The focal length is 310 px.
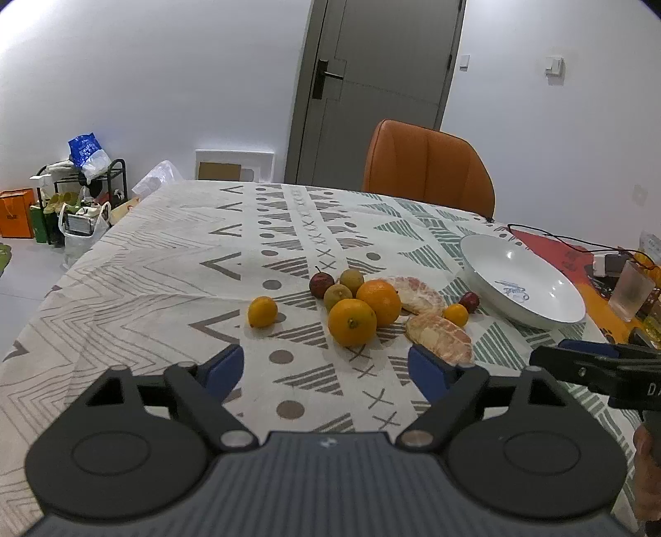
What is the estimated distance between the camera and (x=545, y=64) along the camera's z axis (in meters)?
0.800

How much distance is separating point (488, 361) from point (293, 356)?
181mm

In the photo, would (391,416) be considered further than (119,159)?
No

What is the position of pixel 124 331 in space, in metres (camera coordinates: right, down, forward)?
(-0.168, 0.046, 0.211)

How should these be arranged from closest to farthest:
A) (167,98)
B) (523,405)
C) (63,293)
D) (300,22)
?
(523,405), (63,293), (300,22), (167,98)

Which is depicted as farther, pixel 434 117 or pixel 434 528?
pixel 434 117

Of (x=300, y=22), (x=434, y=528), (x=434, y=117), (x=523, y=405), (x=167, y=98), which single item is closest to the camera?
(x=434, y=528)

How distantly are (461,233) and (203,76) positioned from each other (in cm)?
159.9

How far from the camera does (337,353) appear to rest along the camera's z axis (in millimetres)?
244

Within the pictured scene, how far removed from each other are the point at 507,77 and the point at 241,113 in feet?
4.633

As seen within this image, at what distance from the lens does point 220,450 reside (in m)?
0.055

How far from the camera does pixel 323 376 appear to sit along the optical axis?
222 mm

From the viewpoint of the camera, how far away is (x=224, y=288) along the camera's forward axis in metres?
0.285

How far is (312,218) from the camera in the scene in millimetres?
454

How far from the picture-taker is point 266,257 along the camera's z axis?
33.1 centimetres

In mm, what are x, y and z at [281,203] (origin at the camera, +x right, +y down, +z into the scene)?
(-76, -117, 489)

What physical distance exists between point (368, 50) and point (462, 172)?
42.55 inches

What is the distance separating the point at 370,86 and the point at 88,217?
5.590 feet

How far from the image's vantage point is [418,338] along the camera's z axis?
0.869 feet

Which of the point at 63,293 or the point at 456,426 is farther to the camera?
the point at 63,293

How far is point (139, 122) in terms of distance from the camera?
54.52 inches

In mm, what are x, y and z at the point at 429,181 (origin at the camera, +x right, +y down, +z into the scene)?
(319, -296, 899)

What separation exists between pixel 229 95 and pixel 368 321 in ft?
5.484
